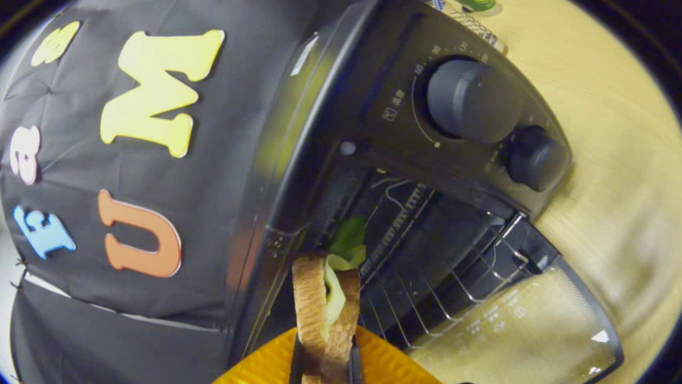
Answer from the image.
The spot at pixel (172, 168) and the spot at pixel (202, 241): distance, in cm? Just the number. 23.1
Estimate depth: the spot at pixel (206, 202). Measure in cm. Just the number. 54.8
Need depth of the spot at pixel (159, 203) from the camera. Measure in cm. Just the number. 52.3
From the camera's point of view, is the spot at pixel (202, 241) more than 32 centimeters away? Yep
